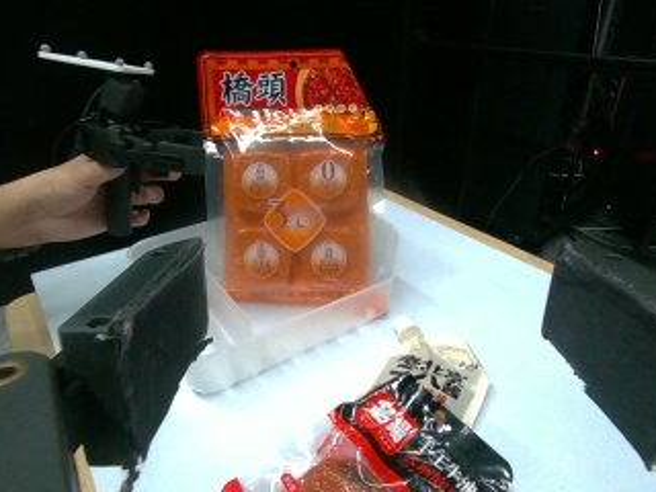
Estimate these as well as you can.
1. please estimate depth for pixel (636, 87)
1764 millimeters from the camera.
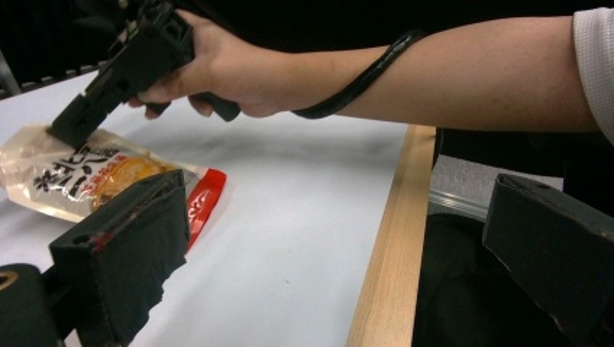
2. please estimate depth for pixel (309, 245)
248 millimeters from the camera.
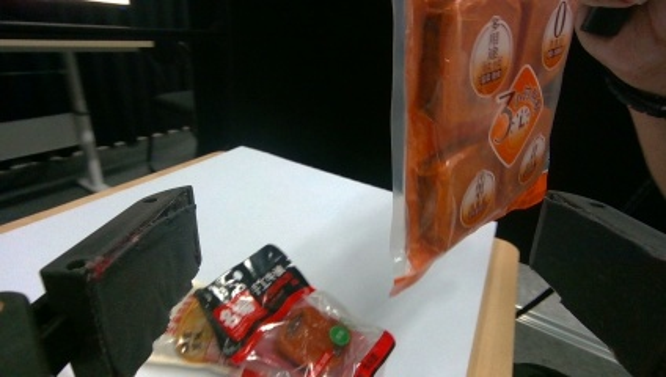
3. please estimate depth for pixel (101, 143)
2137 millimeters from the camera.
